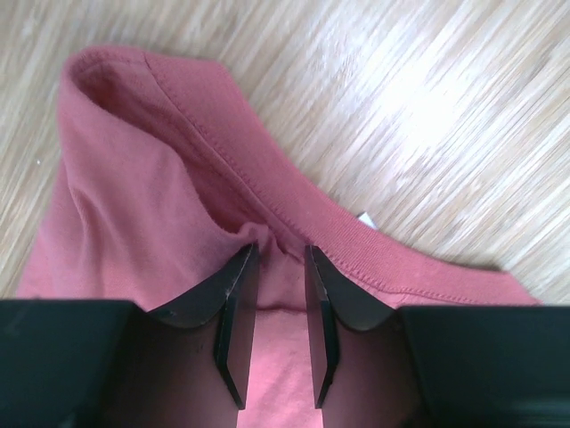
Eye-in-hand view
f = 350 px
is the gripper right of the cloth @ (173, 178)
yes
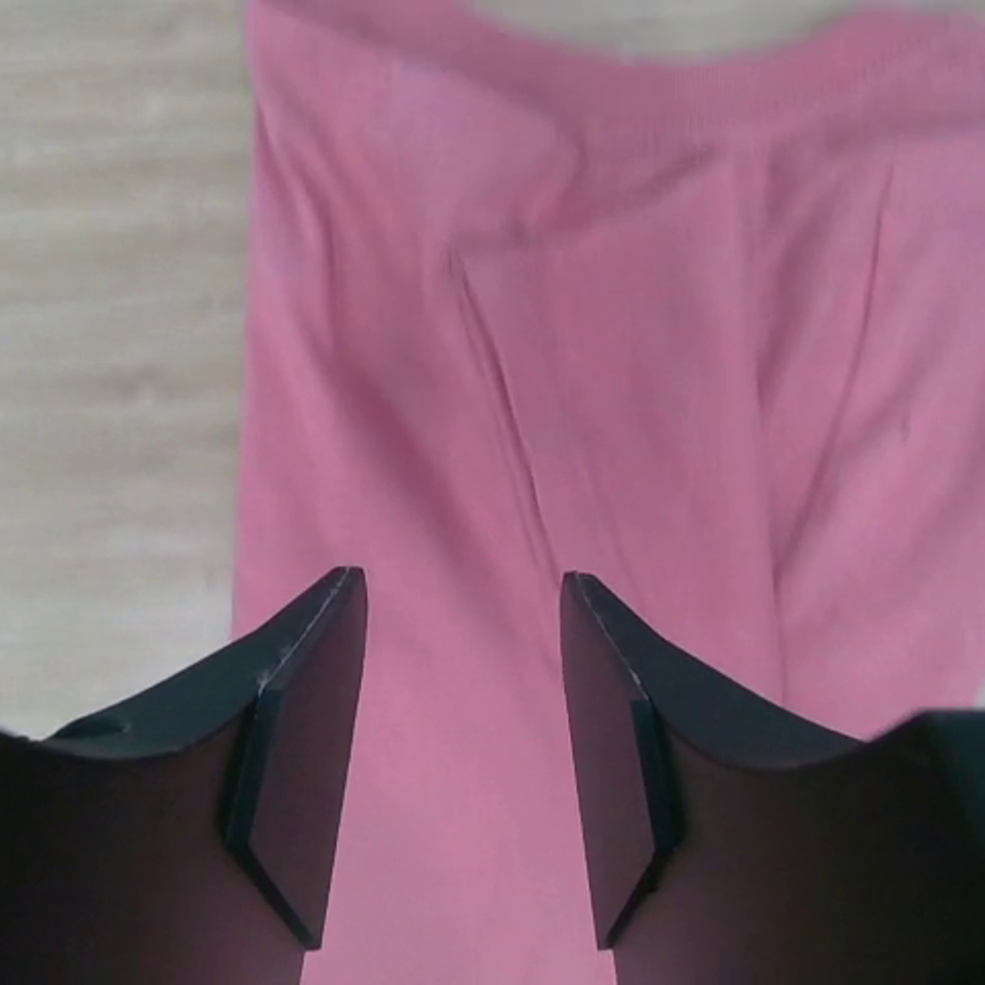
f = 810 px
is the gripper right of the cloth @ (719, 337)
no
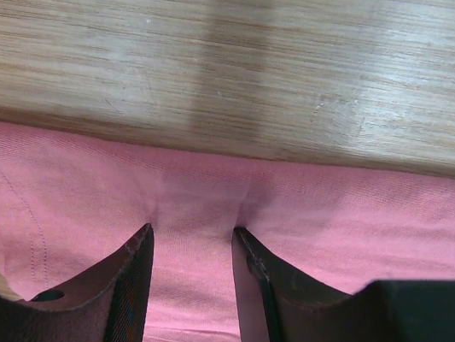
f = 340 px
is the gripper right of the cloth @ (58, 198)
yes
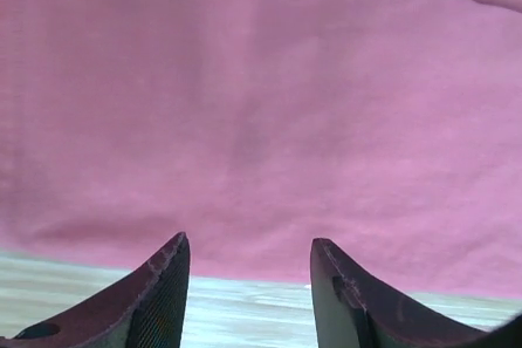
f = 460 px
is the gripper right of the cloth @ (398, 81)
no
